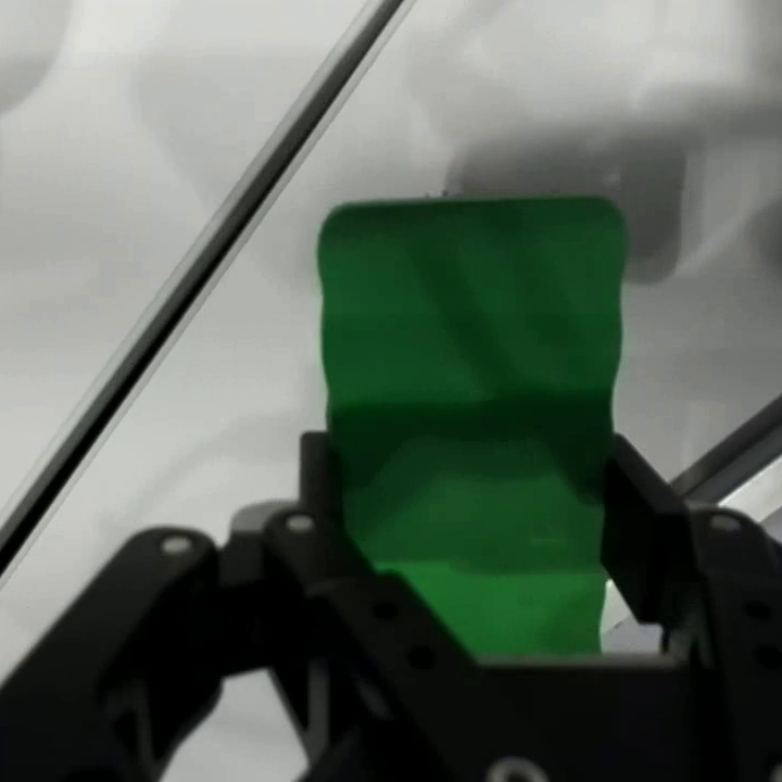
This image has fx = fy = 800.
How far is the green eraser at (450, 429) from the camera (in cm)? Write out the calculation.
True size ≈ 5.6 cm
Edge pixels: (329, 431), (613, 427)
Apparent size = sqrt((613 - 329)^2 + (431 - 427)^2) = 284 px
Distance = focal length * true size / apparent size = 800 * 5.6 / 284 = 15.8 cm
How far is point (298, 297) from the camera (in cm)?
24.7
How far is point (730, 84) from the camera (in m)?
0.203
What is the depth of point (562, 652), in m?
0.170
